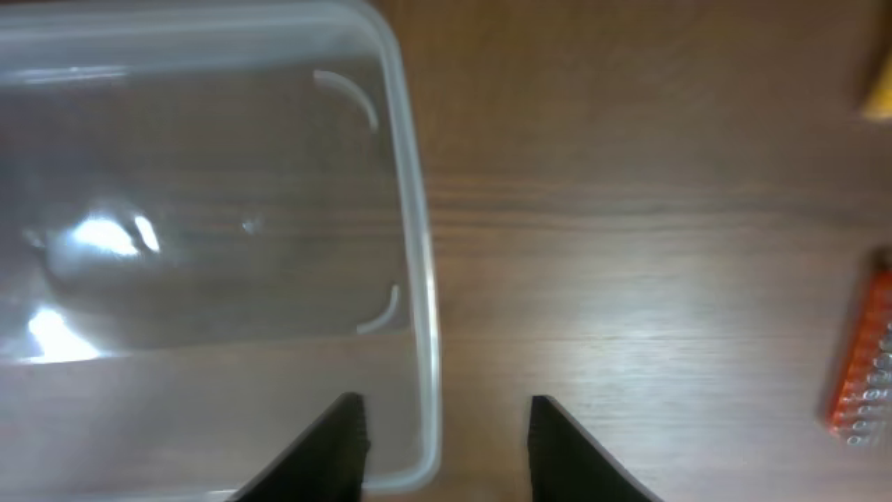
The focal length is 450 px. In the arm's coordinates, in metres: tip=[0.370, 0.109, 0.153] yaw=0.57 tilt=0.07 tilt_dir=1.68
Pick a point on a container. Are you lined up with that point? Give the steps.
Container: pixel (218, 300)
Spot straight below the gripper: (434, 205)
Gap right in the picture ~ -0.129 m
Gap up in the picture ~ -0.059 m
Picture right, in the arm's axes = (cos(yaw), sin(yaw)) = (cos(0.57), sin(0.57)) = (0.842, 0.540)
Picture up, in the arm's axes = (-sin(yaw), cos(yaw)) = (-0.540, 0.842)
Move = gap right * picture right + gap up * picture up = -0.129 * (0.842, 0.540) + (-0.059) * (-0.540, 0.842) = (-0.077, -0.119) m
New position = tip + move = (0.370, 0.109) + (-0.077, -0.119) = (0.293, -0.010) m
Length of the move = sqrt((-0.077)**2 + (-0.119)**2) = 0.142 m
Lined up (within 0.02 m)? 0.142 >= 0.02, so no
